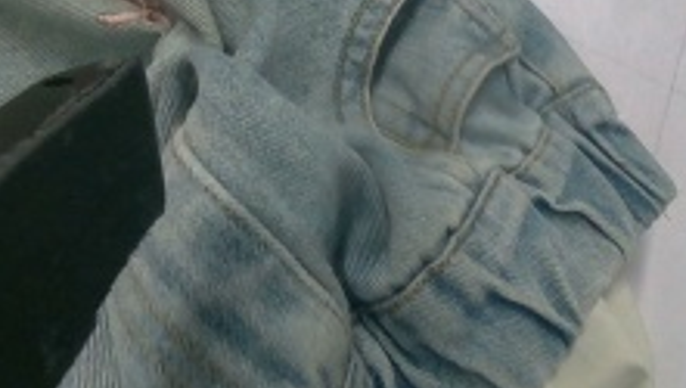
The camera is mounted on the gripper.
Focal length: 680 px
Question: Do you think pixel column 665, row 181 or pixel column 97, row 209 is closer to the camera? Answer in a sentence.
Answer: Pixel column 97, row 209 is closer to the camera.

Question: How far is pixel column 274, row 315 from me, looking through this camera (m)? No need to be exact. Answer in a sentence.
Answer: It's roughly 0.13 metres from the lens.

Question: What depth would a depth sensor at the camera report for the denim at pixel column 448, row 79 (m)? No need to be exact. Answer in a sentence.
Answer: It's 0.18 metres away.

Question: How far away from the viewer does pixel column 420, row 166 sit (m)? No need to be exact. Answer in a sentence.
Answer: Its depth is about 0.17 metres.

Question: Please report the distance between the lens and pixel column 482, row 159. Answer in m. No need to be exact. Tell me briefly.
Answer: 0.18 metres from the camera.

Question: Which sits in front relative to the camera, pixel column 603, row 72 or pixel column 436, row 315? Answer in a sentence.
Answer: The closer one is pixel column 436, row 315.

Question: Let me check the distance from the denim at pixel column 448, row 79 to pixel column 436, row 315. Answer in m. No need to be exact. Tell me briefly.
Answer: Around 0.07 metres, point to point.

